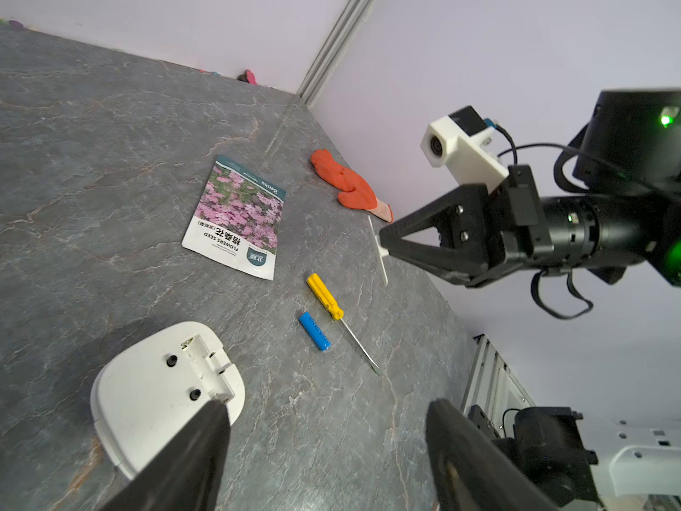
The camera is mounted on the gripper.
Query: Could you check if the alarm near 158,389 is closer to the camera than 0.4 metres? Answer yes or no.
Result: yes
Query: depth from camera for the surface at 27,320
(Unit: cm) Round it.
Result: ~20 centimetres
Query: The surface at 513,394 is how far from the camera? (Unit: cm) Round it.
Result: ~63 centimetres
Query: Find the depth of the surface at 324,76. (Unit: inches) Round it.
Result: ~29 inches
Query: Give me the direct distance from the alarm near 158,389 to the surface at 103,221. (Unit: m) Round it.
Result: ~0.17 metres
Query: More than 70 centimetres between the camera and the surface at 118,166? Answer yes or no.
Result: no
